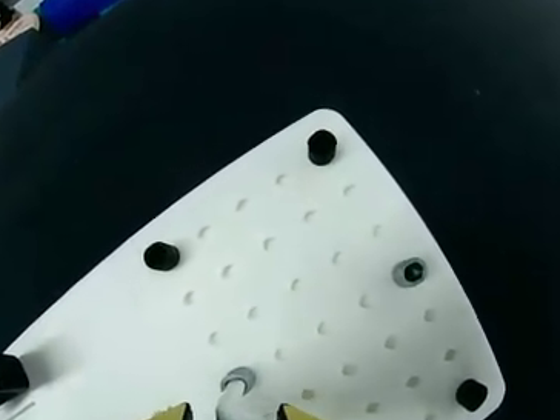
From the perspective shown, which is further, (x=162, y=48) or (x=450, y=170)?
(x=162, y=48)

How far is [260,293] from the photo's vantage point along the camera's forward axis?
126mm

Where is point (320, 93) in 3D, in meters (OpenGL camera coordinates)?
(0.021, 0.059, -0.156)

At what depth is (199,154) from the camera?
0.502 feet

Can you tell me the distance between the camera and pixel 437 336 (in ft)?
0.381

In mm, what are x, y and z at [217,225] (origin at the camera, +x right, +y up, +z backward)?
(-26, -6, -135)

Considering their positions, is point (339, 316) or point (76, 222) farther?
point (76, 222)

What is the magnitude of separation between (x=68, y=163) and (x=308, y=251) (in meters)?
0.146

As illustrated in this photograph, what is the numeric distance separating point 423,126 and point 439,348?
10.2 centimetres

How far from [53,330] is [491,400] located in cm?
22.1

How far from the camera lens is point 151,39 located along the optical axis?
18.0 cm

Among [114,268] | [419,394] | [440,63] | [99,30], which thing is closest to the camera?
[419,394]

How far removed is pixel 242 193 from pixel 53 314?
11.6 cm

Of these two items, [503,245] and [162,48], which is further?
[162,48]

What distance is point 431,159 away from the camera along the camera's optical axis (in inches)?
5.62

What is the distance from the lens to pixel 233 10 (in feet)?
0.587

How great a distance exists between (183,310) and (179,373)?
0.092ft

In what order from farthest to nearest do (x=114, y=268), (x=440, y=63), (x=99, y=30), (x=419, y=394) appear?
(x=99, y=30)
(x=440, y=63)
(x=114, y=268)
(x=419, y=394)

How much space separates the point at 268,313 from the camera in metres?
0.124

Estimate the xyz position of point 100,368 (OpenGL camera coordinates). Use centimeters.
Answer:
(-8.5, -7.2, -12.3)

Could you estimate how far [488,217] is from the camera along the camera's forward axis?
13.4 cm

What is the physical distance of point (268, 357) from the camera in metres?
0.119
